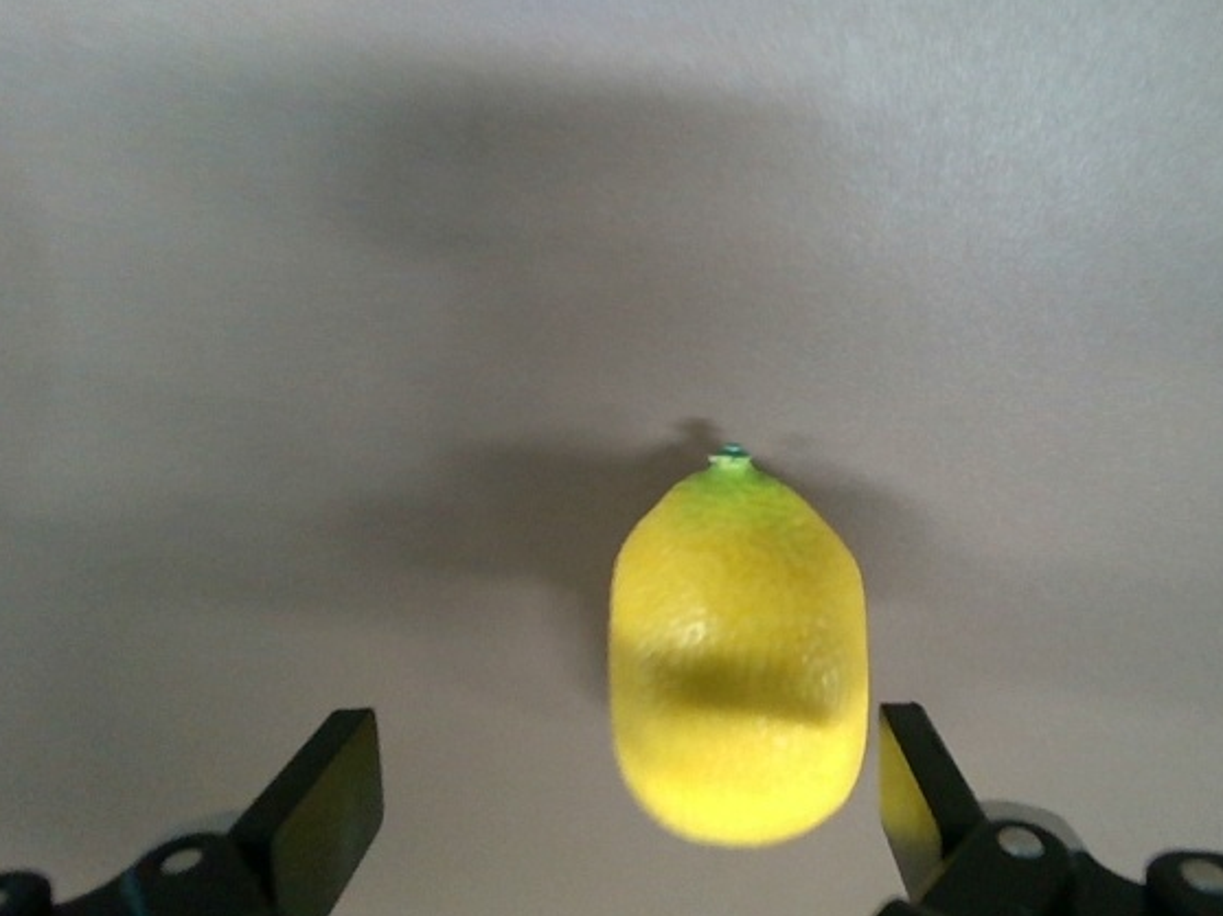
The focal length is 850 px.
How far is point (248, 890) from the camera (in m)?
0.10
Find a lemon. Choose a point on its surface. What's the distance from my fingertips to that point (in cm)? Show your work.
Where the fingertips would meet: pixel (631, 715), depth ≈ 16.4 cm
Lemon: pixel (737, 605), depth ≈ 16.2 cm
Forward = object depth - fingertip depth = 16.2 - 16.4 = -0.2 cm
Right of the fingertips ≈ 2.0 cm
Down from the fingertips ≈ -2.2 cm
Straight-line distance = √(forward² + right² + down²) = √((-0.2)² + 2.0² + (-2.2)²) = 3.0 cm
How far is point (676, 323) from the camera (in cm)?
19.9
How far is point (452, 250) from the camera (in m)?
0.20
